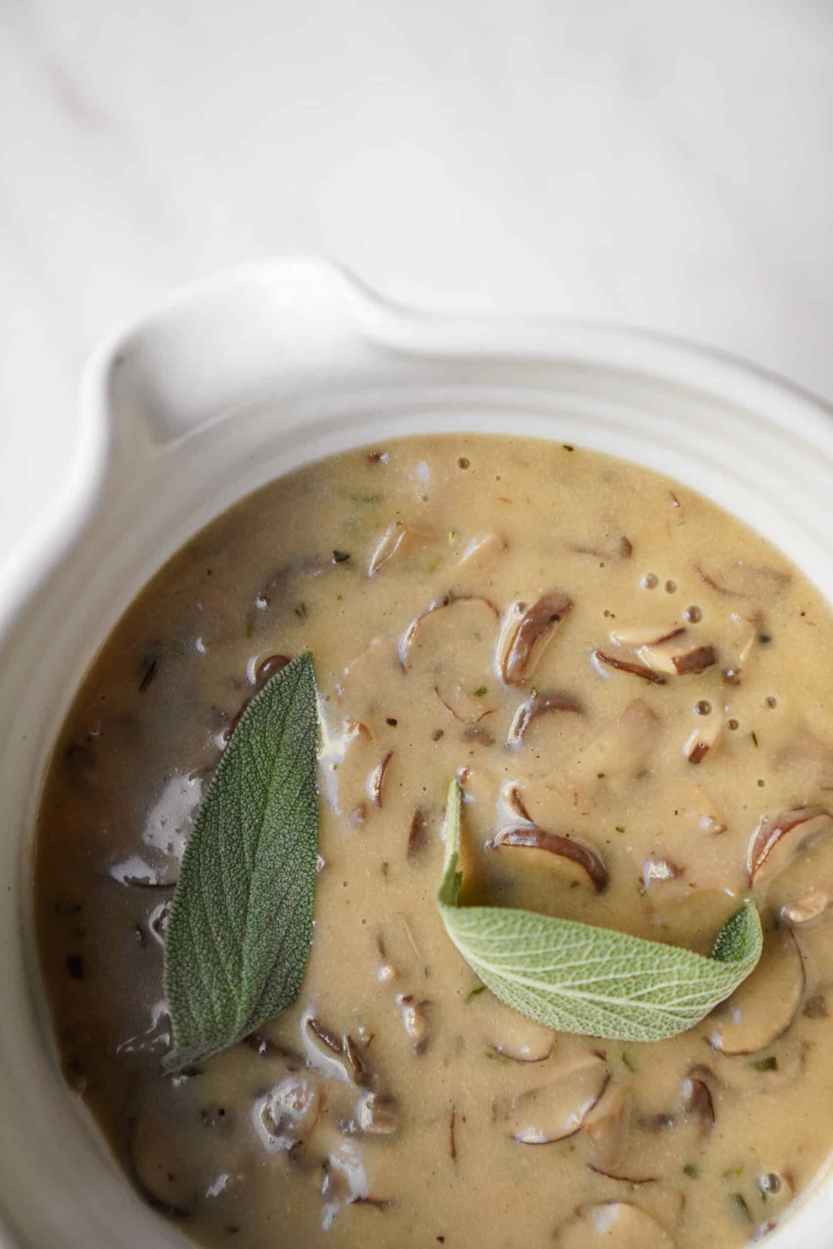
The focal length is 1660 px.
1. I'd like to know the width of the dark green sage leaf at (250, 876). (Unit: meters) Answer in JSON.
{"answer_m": 0.022}
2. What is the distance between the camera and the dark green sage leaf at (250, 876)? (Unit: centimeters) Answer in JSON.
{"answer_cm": 27.6}
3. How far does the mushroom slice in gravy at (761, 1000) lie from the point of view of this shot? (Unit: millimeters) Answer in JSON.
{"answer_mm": 287}
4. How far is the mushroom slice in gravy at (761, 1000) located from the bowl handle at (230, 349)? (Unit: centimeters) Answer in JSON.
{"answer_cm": 14.3}
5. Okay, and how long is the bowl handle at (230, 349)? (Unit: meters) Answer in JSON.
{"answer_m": 0.049}
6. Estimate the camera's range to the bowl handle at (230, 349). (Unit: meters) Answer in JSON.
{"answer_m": 0.267}
